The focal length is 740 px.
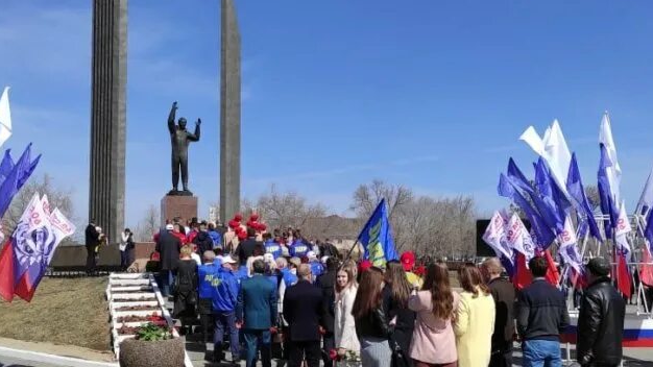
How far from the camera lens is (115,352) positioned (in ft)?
43.2

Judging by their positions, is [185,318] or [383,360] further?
[185,318]

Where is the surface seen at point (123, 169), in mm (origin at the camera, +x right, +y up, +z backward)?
(-8402, 584, -30086)

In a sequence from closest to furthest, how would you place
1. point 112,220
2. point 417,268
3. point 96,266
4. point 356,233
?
1. point 417,268
2. point 96,266
3. point 112,220
4. point 356,233

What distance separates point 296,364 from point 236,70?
81.2ft

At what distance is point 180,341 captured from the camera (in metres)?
10.1

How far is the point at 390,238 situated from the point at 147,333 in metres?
3.59

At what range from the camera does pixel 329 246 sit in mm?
13188

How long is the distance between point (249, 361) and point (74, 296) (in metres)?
9.03

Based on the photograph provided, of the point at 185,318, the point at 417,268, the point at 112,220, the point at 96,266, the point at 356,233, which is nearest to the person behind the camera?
the point at 417,268

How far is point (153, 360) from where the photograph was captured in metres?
9.70

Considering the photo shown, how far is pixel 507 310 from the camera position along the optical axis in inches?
303

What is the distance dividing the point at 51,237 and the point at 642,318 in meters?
8.86

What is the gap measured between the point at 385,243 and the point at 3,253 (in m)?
5.21

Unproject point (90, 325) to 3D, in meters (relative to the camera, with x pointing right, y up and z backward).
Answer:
(-5.02, -3.02, -15.27)

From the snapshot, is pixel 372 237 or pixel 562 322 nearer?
pixel 562 322

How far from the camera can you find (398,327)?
757 centimetres

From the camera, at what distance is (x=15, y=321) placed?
1707cm

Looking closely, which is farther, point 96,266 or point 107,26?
point 107,26

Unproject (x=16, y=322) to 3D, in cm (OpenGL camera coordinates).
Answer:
(-735, -330, -1694)

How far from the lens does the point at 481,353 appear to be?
6863 millimetres

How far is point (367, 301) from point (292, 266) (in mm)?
5728

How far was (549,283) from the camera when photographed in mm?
7490
